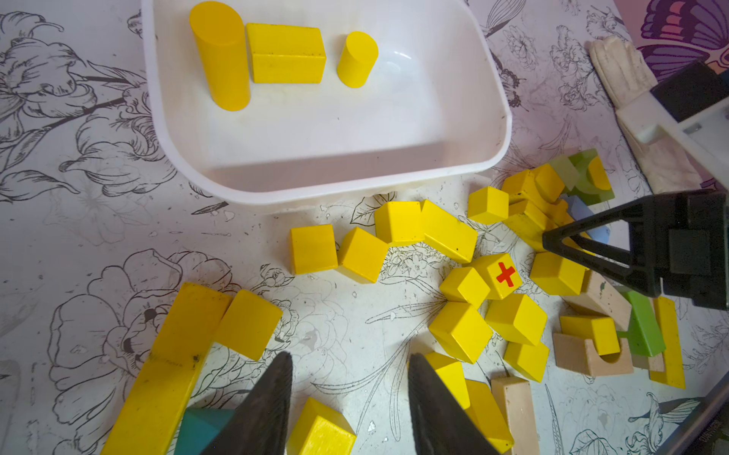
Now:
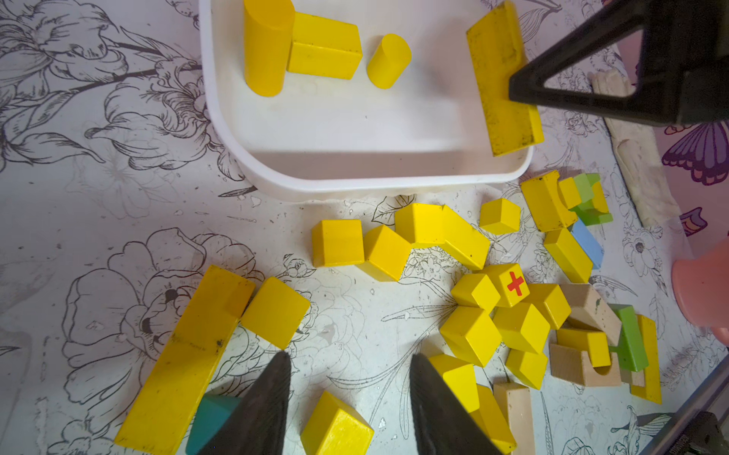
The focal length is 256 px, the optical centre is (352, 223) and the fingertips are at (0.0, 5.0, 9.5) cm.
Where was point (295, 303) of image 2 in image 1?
[267, 314]
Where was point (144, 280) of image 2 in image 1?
[123, 302]
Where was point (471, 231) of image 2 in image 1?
[457, 223]
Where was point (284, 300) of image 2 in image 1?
[255, 312]
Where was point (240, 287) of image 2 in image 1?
[214, 302]
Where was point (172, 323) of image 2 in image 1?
[151, 341]
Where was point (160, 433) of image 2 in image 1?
[143, 449]
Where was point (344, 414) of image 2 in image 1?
[323, 421]
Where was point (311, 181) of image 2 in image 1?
[275, 192]
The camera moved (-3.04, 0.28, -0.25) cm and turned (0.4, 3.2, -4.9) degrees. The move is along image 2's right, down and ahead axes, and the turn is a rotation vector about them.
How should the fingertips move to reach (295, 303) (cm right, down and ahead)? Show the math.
In image 1: (267, 314)
Lens distortion: small
Corrected for the turn = (267, 314) rotated by (-0.4, -3.2, 4.9) degrees = (243, 310)
Disparity in x = 243 - 295 = -52 px
Pixels from centre = 243 - 352 = -109 px
Depth = (focal length * move right - pixels from centre * move ahead) / disparity = (256 * (-3.04) - (-109) * (-0.25)) / (-52) = (-778.24 - 27.25) / (-52) = -805.49 / (-52) = 15.5 cm
Right of the camera ≈ -3.4 cm
Down from the camera ≈ 4.6 cm
Offset = (right, down, depth) - fingertips = (-3.4, 4.6, 15.5) - (0.0, 5.0, 9.5) = (-3.4, -0.4, 6.0) cm
Between the fingers? no
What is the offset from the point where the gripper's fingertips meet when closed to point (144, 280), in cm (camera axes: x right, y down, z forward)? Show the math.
In image 1: (123, 302)
Lens distortion: small
Corrected for the turn = (123, 302) rotated by (-0.4, -3.2, 4.9) degrees = (89, 287)
Disparity in x = 89 - 144 = -55 px
Pixels from centre = 89 - 352 = -263 px
Depth = (focal length * move right - pixels from centre * move ahead) / disparity = (256 * (-3.04) - (-263) * (-0.25)) / (-55) = (-778.24 - 65.75) / (-55) = -843.99 / (-55) = 15.3 cm
Right of the camera ≈ -12.4 cm
Down from the camera ≈ 3.2 cm
Offset = (right, down, depth) - fingertips = (-12.4, 3.2, 15.3) - (0.0, 5.0, 9.5) = (-12.4, -1.8, 5.8) cm
Between the fingers? no
